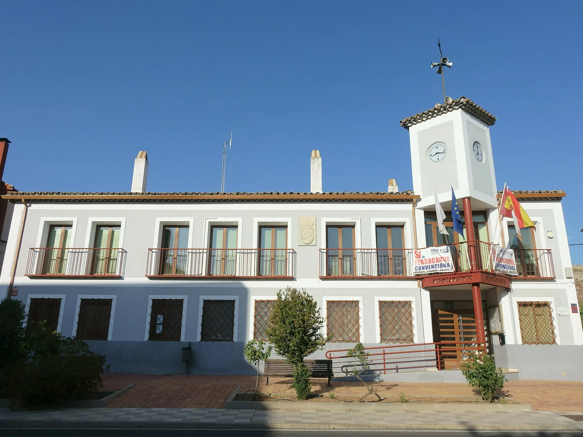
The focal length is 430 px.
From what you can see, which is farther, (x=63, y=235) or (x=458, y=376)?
(x=63, y=235)

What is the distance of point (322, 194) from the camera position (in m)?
17.2

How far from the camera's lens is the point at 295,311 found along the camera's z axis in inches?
427

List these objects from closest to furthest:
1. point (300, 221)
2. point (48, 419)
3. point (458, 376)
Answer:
point (48, 419), point (458, 376), point (300, 221)

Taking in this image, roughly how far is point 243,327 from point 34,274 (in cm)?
844

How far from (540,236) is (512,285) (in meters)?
2.40

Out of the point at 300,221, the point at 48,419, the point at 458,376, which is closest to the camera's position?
the point at 48,419

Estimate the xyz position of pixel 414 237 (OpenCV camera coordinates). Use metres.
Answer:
(4.79, 0.74, 16.82)

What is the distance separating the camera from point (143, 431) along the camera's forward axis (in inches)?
322

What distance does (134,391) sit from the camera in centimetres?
1190

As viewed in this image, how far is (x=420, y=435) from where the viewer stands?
801 cm

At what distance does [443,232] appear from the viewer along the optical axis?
15630mm

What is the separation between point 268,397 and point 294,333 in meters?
1.73

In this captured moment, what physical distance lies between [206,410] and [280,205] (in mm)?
9173

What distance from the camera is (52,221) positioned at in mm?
17606

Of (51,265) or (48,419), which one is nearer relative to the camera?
(48,419)

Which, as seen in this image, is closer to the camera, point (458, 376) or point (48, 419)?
point (48, 419)

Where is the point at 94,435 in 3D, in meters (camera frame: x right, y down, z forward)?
(-3.53, 3.89, 7.72)

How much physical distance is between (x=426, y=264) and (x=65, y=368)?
11.8m

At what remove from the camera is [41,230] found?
17.4 m

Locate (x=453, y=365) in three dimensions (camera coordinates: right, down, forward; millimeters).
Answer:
(6113, 5530, 16343)

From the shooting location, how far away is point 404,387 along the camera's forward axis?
1324 centimetres

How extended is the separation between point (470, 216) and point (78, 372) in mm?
13433
